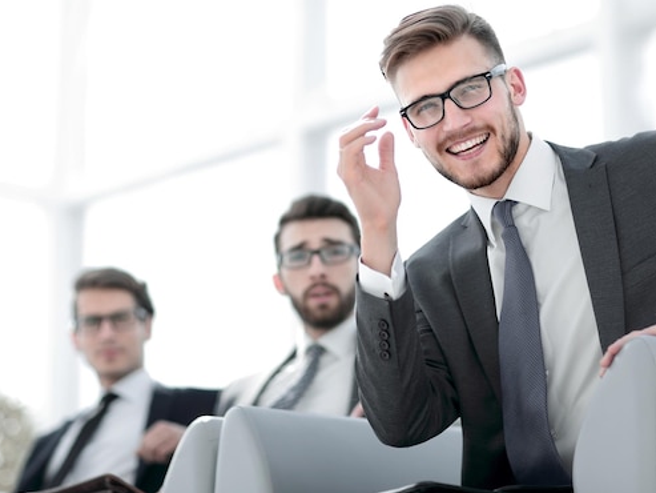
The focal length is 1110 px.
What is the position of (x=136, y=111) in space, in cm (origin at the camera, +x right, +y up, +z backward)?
(-120, 84, -691)

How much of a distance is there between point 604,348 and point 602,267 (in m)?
0.16

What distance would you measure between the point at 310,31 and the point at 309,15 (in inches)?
3.6

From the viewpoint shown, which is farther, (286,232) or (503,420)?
(286,232)

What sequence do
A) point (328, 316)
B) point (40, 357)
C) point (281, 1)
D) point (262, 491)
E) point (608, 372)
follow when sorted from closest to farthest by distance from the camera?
point (608, 372) < point (262, 491) < point (328, 316) < point (281, 1) < point (40, 357)

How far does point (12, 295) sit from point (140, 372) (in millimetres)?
2969

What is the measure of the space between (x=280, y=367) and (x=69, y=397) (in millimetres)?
3673

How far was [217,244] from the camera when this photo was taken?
20.4 feet

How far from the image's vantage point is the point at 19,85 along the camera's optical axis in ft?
23.9

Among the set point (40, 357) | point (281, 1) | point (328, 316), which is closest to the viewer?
point (328, 316)

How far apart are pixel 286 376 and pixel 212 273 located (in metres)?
2.51

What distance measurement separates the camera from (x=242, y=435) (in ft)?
7.43

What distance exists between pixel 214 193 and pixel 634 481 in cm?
477

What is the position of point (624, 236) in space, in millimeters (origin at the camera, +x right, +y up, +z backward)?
(590, 20, -2202)

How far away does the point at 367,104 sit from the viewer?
5.32 m

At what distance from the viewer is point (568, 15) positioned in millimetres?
4523

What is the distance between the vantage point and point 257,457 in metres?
2.24

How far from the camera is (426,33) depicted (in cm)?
234

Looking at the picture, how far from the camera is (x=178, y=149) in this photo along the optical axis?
21.1 feet

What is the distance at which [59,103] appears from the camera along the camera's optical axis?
24.2 feet

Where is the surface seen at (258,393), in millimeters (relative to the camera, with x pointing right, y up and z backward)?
(-235, -499, -3763)

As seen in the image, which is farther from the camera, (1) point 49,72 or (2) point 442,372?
(1) point 49,72

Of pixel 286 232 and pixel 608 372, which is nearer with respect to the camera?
pixel 608 372
